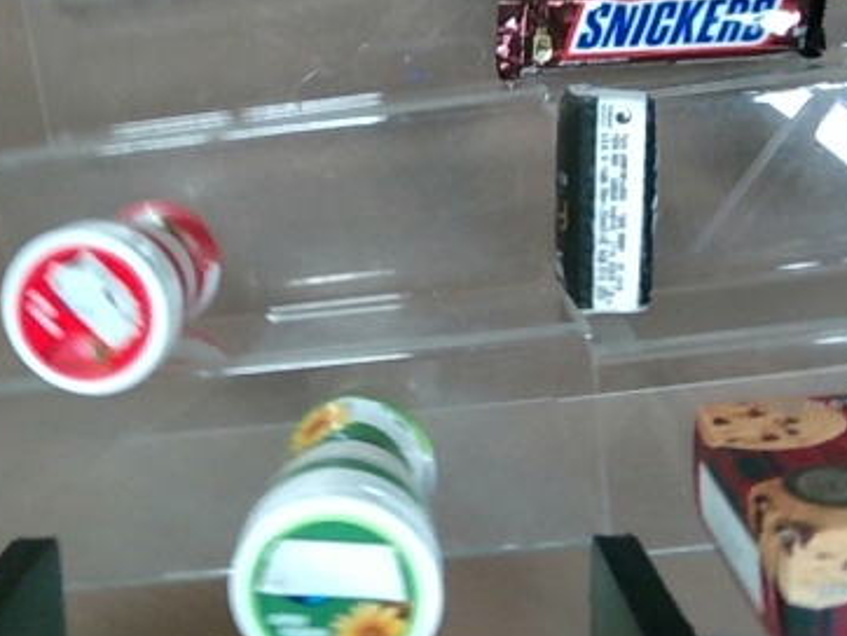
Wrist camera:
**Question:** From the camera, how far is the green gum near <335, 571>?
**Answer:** 230 mm

